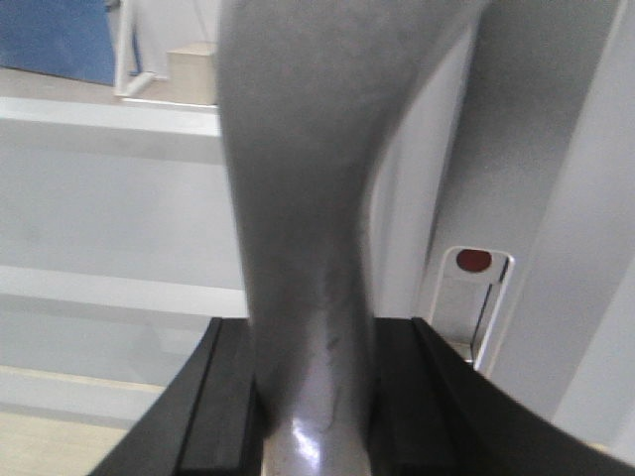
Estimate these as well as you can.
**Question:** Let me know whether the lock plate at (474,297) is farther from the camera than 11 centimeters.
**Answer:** Yes

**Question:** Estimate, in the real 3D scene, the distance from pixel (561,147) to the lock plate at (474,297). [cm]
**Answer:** 6.9

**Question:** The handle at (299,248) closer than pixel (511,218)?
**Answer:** Yes

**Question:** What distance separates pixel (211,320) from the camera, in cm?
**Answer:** 10.3

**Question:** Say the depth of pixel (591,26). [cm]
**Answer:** 14.4

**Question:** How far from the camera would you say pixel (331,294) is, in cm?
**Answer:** 7.3

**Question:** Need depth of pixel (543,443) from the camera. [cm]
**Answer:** 6.6

